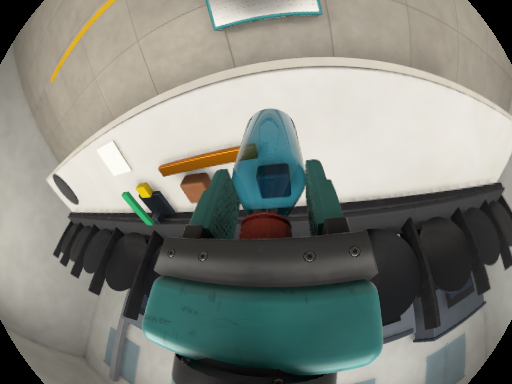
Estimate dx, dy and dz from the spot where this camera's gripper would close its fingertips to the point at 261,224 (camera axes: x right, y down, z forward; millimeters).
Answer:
(-8, 23, -46)

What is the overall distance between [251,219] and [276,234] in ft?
0.06

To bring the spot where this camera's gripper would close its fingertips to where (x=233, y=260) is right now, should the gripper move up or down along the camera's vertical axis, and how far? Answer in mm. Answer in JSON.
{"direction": "down", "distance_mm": 33}

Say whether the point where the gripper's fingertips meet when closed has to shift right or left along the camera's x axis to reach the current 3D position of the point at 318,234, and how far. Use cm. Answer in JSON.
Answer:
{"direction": "right", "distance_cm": 2.2}

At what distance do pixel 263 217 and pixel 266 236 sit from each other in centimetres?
1.3

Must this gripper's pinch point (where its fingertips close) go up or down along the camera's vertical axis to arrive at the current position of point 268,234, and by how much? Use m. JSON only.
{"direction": "down", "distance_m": 0.027}

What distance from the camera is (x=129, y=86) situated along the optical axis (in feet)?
2.94

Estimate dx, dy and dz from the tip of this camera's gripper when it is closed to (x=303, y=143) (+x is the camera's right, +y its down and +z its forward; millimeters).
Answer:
(99, -105, 245)

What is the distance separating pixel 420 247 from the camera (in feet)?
1.16

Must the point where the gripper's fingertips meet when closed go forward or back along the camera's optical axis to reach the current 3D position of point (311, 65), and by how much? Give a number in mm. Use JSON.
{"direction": "forward", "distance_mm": 118}

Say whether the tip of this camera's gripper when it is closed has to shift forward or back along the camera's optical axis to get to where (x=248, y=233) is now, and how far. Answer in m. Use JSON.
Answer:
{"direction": "back", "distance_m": 0.046}

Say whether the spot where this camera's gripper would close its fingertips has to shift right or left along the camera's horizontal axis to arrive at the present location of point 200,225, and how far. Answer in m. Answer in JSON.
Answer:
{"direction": "left", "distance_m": 0.040}

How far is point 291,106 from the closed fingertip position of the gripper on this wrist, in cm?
25.8

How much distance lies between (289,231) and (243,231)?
24 mm

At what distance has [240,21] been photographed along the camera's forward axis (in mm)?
548

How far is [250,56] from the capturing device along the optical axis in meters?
0.79

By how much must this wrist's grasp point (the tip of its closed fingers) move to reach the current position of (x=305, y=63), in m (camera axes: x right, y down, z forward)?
(0.082, -0.232, 0.117)

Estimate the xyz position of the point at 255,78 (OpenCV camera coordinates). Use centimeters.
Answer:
(-0.1, -21.8, 28.2)

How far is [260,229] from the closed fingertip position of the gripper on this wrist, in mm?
55

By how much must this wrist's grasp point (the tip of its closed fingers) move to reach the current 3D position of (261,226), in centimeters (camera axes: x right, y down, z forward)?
(-0.8, 2.3, -4.7)
